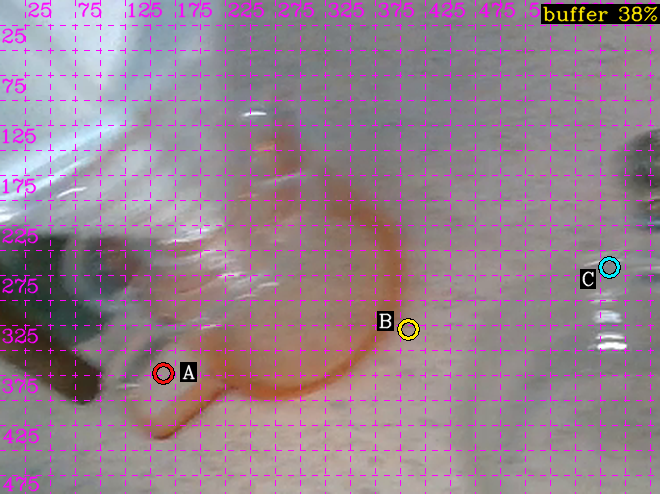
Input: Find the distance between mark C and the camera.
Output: 268 millimetres
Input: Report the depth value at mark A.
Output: 332 millimetres
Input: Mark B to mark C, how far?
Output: 87 millimetres
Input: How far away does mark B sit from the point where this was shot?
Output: 292 millimetres
